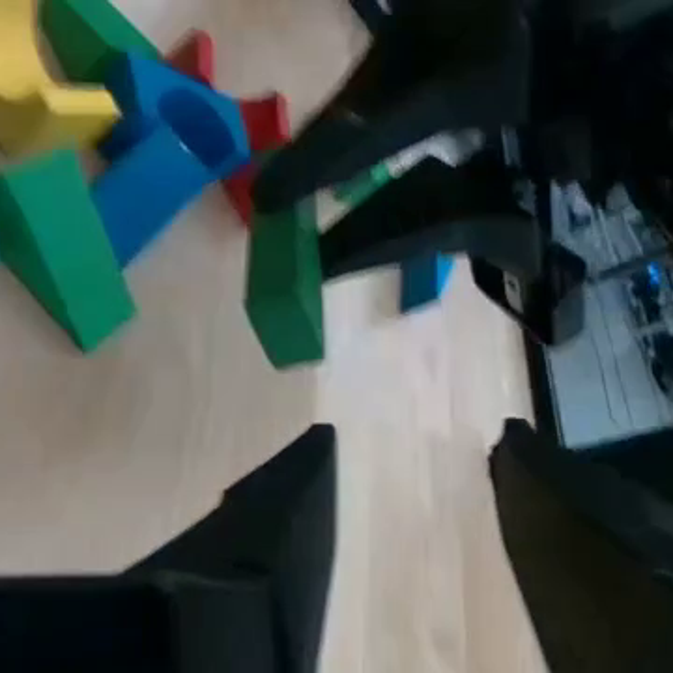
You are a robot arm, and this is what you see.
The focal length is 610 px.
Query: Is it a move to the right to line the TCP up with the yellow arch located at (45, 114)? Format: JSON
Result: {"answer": false}
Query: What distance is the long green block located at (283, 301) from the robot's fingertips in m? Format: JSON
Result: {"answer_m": 0.053}
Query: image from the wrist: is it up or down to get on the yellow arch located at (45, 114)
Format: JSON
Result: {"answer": "up"}
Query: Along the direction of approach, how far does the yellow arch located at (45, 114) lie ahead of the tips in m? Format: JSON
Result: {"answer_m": 0.110}
